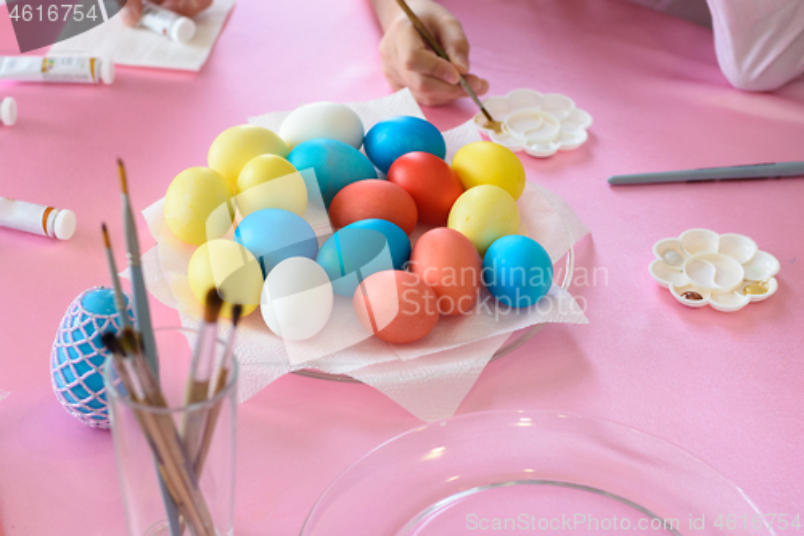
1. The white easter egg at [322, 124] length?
5.8 cm
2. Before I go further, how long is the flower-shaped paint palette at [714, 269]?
8.2 cm
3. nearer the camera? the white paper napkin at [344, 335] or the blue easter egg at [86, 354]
The blue easter egg
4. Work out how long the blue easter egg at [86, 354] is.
6.7 cm
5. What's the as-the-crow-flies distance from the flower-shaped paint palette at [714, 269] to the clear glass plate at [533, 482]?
22.6 cm
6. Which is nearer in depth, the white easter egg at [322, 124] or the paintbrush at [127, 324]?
The paintbrush
